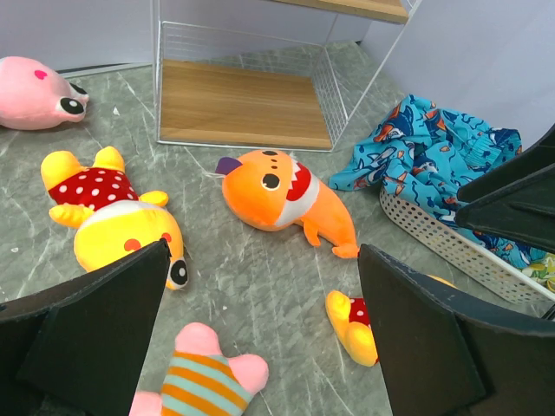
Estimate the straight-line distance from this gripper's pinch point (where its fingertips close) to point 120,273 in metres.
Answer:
0.06

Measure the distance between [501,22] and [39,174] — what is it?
0.80 m

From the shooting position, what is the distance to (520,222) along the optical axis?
0.731 ft

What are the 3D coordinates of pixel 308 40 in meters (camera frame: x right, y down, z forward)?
(0.072, -0.386, 0.765)

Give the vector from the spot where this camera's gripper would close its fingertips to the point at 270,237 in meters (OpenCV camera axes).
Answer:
(-0.002, 0.021, 0.344)

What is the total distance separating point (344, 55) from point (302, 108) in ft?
0.87

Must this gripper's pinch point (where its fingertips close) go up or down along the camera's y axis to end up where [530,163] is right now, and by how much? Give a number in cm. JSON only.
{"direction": "up", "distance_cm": 5.8}

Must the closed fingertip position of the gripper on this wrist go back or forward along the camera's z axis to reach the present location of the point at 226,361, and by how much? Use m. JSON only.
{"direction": "forward", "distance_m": 0.193}

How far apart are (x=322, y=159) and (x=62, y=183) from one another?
39.5 centimetres

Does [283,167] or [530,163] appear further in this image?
[283,167]

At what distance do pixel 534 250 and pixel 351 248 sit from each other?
269 millimetres

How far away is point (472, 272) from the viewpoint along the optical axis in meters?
0.53

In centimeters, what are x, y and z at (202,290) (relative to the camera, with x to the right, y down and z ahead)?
(-9.3, 10.2, 42.8)

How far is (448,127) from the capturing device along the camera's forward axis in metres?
0.55

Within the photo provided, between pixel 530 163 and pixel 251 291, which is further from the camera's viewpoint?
pixel 251 291

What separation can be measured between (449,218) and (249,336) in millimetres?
307

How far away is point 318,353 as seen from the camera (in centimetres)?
42.6

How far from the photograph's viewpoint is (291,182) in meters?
0.44

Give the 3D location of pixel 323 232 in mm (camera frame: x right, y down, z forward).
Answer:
(67, 32, 489)

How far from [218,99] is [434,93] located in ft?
1.62

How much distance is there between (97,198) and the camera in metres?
0.38

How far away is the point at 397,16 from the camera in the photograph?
0.40 m

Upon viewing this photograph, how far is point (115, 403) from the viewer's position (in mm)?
102

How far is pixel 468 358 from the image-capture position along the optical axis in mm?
63

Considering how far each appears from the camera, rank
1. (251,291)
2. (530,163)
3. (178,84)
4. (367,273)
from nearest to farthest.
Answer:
(367,273), (530,163), (251,291), (178,84)

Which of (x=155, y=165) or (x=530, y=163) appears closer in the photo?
(x=530, y=163)

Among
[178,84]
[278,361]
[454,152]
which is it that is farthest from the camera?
[178,84]
